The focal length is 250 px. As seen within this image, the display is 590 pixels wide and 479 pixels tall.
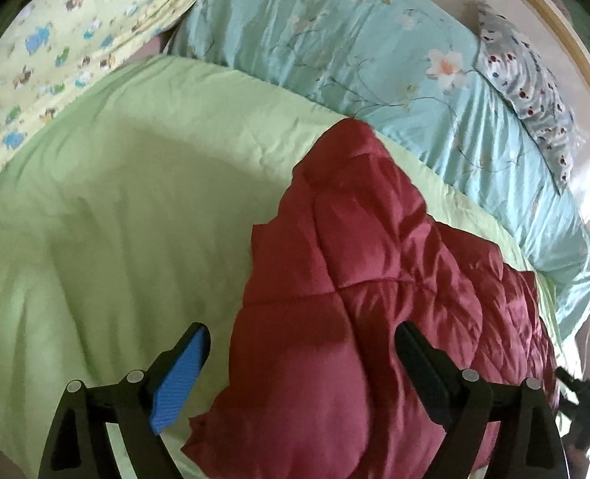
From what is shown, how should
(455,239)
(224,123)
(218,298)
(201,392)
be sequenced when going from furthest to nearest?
(224,123) → (455,239) → (218,298) → (201,392)

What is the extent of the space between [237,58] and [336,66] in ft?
0.759

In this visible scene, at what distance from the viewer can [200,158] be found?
0.300 m

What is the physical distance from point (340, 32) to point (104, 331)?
610 millimetres

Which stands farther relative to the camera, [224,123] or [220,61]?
[220,61]

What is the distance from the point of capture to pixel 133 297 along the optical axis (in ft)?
0.583

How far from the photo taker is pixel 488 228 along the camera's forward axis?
0.550 m

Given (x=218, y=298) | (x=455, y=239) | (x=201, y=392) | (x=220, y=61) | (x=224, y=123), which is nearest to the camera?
(x=201, y=392)

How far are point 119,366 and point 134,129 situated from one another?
0.302 m

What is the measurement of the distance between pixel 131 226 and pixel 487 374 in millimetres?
358

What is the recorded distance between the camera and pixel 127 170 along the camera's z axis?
243 mm

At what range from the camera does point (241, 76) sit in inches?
18.18

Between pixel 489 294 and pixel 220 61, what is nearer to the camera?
pixel 489 294

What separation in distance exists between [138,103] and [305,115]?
1.029 ft

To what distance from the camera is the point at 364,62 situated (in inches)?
16.61

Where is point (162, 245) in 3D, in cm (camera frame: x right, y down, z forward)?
(-12.6, 0.6, 21.6)

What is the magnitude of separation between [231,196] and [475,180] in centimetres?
61.7

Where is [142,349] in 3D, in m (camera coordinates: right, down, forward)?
(-0.120, 0.085, 0.157)

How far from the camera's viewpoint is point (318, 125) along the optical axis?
454 millimetres

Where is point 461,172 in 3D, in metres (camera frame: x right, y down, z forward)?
(0.428, -0.175, 0.533)

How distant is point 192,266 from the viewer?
215 mm

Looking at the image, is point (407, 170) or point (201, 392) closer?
point (201, 392)

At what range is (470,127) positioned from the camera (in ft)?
1.471
